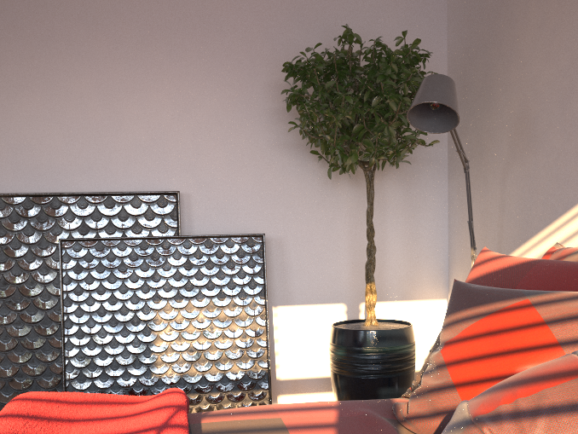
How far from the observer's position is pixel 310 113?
141 inches

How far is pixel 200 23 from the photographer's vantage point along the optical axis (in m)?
4.02

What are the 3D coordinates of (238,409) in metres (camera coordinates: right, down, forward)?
(-0.15, 0.55, 2.13)

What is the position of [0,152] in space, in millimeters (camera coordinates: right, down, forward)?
(-1446, -321, 3845)

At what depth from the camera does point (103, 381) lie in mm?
3678

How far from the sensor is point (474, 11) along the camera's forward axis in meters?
3.90

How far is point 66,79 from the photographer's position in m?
3.90

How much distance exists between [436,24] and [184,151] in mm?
1554

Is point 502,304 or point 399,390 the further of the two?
point 399,390

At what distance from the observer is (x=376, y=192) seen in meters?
4.19

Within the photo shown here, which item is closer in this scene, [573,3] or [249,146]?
[573,3]

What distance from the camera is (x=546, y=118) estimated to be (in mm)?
3187

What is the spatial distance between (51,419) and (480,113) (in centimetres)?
272

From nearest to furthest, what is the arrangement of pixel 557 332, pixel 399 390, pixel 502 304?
pixel 557 332 → pixel 502 304 → pixel 399 390

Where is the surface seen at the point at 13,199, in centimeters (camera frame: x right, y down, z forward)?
(-136, -8, 378)

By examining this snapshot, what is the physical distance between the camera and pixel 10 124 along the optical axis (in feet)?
12.6

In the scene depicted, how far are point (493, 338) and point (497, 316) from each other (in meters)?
0.08

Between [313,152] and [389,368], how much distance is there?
3.88ft

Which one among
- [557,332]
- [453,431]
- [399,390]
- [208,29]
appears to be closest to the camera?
[453,431]

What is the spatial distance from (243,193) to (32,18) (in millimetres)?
1360

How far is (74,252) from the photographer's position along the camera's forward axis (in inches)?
147

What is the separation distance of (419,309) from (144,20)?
2.13 metres

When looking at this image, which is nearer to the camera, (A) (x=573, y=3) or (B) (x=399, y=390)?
(A) (x=573, y=3)
